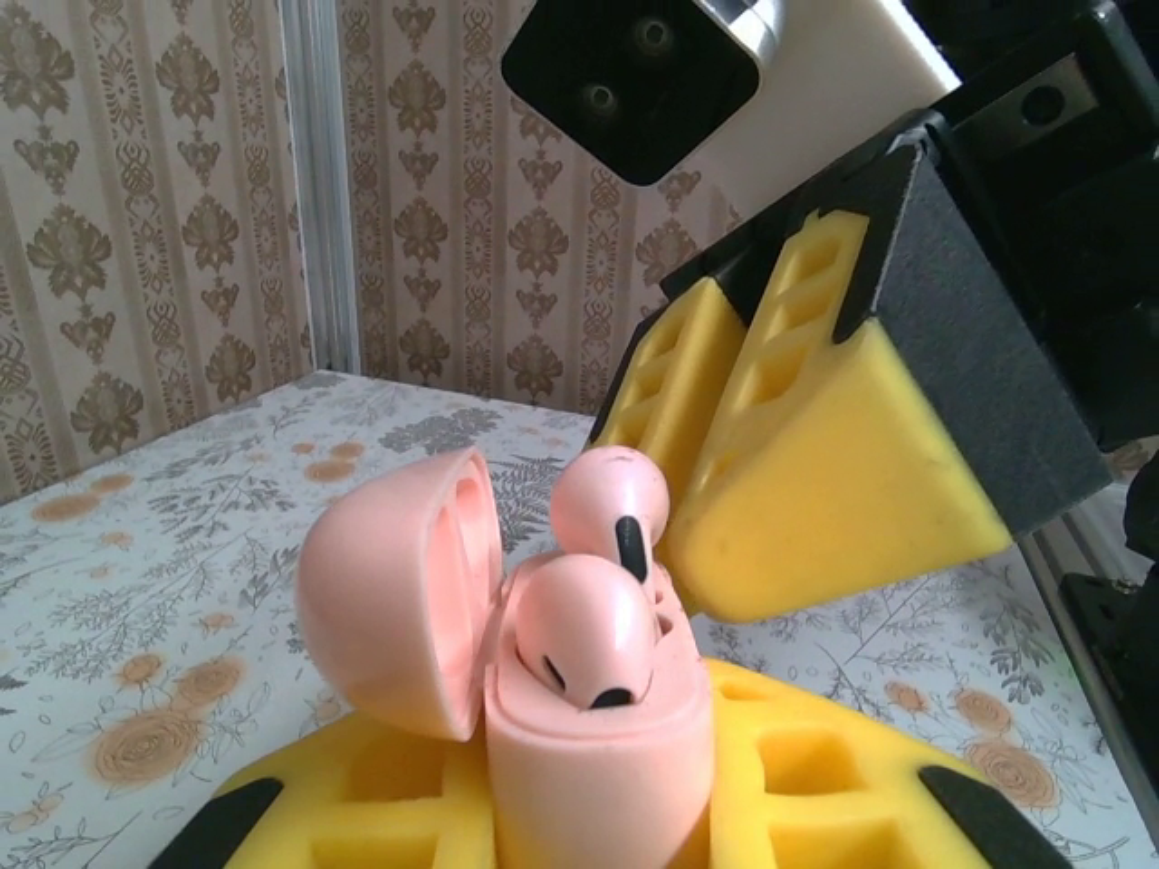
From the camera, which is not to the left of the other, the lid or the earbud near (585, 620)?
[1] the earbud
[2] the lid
1
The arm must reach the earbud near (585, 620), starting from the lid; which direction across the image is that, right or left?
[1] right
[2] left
1
